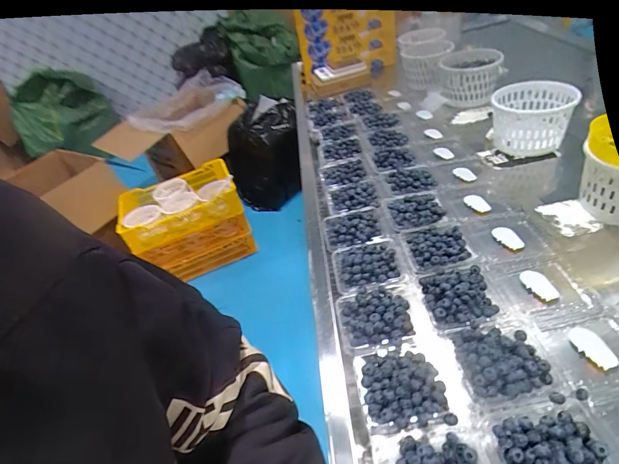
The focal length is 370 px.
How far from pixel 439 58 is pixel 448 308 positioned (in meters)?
1.125

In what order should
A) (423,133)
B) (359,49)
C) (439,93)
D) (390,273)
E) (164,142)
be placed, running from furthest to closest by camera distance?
(164,142) > (359,49) > (439,93) > (423,133) > (390,273)

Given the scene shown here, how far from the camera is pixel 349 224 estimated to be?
79.0 centimetres

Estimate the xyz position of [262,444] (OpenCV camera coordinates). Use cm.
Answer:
(-3.5, 15.6, 26.9)

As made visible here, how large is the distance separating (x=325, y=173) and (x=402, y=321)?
530 millimetres

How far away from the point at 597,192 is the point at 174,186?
2017 mm

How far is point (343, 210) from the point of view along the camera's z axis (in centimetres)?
85.9

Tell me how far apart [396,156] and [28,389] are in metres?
0.969

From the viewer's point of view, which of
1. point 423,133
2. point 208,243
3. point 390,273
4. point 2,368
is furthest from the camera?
point 208,243

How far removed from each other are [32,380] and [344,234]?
67.5cm

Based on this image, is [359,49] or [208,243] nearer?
[359,49]

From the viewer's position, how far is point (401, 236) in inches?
29.13

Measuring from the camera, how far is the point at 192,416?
0.752ft

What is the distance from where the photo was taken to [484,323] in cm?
54.9

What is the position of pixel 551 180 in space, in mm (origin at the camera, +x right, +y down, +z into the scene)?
(633, -135, 963)

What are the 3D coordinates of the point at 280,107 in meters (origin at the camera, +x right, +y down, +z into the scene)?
(-0.176, -0.755, 2.232)

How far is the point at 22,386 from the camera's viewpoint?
0.122 meters

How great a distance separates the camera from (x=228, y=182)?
2086 mm

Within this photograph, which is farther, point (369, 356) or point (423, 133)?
point (423, 133)

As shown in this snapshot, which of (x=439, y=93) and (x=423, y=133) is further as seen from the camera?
(x=439, y=93)

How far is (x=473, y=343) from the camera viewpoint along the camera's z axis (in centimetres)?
51.3

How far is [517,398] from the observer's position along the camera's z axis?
1.506 feet

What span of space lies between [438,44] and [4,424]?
5.551ft
